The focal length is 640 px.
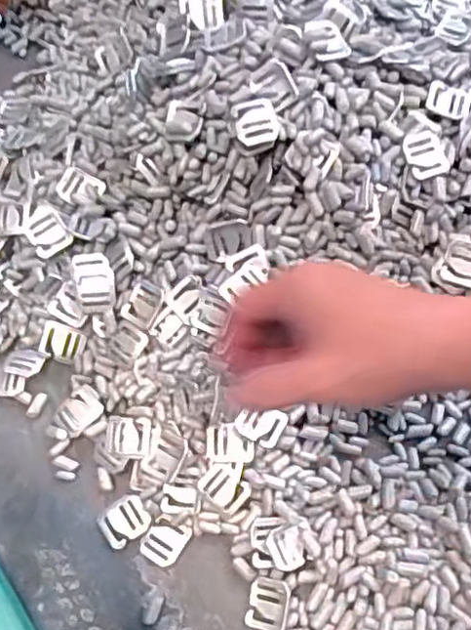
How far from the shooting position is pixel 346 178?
486 mm

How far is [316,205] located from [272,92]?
0.297ft

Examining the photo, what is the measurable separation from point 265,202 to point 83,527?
280 millimetres

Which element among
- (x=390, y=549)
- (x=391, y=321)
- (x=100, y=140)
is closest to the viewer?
(x=391, y=321)

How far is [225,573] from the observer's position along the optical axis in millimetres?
450

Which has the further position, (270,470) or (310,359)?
(270,470)

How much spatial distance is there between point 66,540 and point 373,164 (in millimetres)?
365

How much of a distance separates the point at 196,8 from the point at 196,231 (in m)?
0.186

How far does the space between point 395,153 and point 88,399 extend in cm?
30.5

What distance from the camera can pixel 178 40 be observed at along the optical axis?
0.532 metres

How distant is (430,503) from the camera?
0.456m

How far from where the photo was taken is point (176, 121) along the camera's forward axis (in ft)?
1.629

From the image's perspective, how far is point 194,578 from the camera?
453mm

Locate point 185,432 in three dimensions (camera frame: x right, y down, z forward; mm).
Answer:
(-38, 89, 482)

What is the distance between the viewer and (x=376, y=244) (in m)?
0.491

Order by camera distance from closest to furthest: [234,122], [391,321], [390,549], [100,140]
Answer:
[391,321] < [390,549] < [234,122] < [100,140]

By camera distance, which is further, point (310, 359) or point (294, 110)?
point (294, 110)

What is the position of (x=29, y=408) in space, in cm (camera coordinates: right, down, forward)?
(-16.5, 7.5, 51.5)

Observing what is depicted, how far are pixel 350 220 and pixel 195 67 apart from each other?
17.4 cm

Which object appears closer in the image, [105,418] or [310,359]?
[310,359]

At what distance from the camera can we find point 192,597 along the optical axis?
1.472 ft

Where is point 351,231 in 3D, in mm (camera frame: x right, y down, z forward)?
(88, -62, 486)

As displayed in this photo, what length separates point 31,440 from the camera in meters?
0.506
